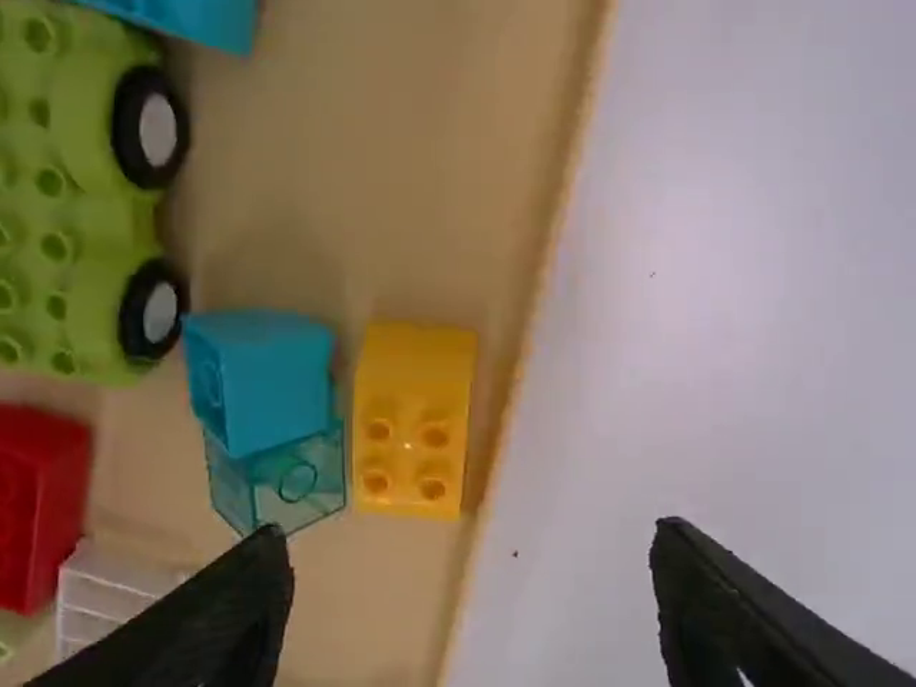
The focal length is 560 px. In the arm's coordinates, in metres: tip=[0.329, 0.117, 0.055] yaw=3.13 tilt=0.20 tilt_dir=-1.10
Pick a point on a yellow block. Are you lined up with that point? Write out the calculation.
Yellow block: pixel (415, 415)
Going straight down, the gripper lands at: (496, 388)
Gap right in the image ≈ -0.021 m
Gap up in the image ≈ -0.002 m
Image right, in the arm's axes = (cos(yaw), sin(yaw)) = (cos(3.13), sin(3.13)) = (-1.000, 0.012)
Image up, in the arm's axes = (-sin(yaw), cos(yaw)) = (-0.012, -1.000)
Move = gap right × image right + gap up × image up = -0.021 × (-1.000, 0.012) + (-0.002) × (-0.012, -1.000) = (0.021, 0.002) m
New position = tip + move = (0.329, 0.117) + (0.021, 0.002) = (0.350, 0.119) m
Distance to move = √(0.021² + 0.002²) = 0.021 m
Lined up (within 0.02 m)? 0.021 ≥ 0.02, so no
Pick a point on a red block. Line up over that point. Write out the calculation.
Red block: pixel (36, 501)
Going straight down, the gripper lands at: (496, 388)
Gap right in the image ≈ -0.143 m
Gap up in the image ≈ -0.035 m
Image right, in the arm's axes = (cos(yaw), sin(yaw)) = (cos(3.13), sin(3.13)) = (-1.000, 0.012)
Image up, in the arm's axes = (-sin(yaw), cos(yaw)) = (-0.012, -1.000)
Move = gap right × image right + gap up × image up = -0.143 × (-1.000, 0.012) + (-0.035) × (-0.012, -1.000) = (0.143, 0.033) m
New position = tip + move = (0.329, 0.117) + (0.143, 0.033) = (0.472, 0.150) m
Distance to move = √(0.143² + 0.033²) = 0.147 m
Lined up before moving (within 0.02 m)? 0.147 ≥ 0.02, so no
